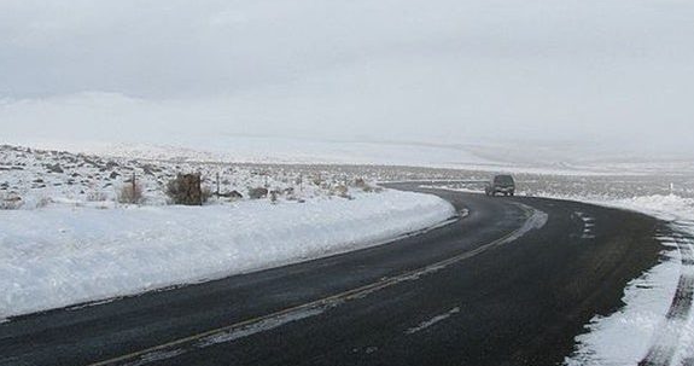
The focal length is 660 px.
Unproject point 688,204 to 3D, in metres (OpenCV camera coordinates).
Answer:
(17.35, 1.11, 32.96)

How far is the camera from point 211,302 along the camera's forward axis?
8.97 m

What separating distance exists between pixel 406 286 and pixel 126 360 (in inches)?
190

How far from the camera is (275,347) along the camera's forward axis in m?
6.76

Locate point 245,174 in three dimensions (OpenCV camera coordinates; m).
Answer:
(-5.88, -0.50, 38.88)

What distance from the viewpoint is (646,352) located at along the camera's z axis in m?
6.67

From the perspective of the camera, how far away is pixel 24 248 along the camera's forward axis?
11.1m

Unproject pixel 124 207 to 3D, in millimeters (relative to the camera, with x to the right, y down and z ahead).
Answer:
(-5592, 604, 17042)

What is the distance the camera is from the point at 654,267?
40.5ft

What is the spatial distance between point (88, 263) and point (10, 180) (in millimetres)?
13055

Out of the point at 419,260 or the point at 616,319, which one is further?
the point at 419,260

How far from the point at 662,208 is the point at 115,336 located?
31.6 metres

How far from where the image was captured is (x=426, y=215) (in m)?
23.9

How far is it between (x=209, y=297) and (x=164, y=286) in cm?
128

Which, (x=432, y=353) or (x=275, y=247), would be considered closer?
(x=432, y=353)

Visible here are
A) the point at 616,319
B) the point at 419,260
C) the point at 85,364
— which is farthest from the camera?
the point at 419,260

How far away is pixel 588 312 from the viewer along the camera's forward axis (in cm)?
843

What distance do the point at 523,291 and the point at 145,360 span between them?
223 inches

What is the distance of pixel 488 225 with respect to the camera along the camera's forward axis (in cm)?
2104

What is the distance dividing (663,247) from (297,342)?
39.4 feet

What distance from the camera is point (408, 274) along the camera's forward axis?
11222 mm

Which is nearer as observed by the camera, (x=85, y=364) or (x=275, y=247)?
(x=85, y=364)

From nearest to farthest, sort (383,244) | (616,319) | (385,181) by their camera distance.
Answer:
(616,319), (383,244), (385,181)
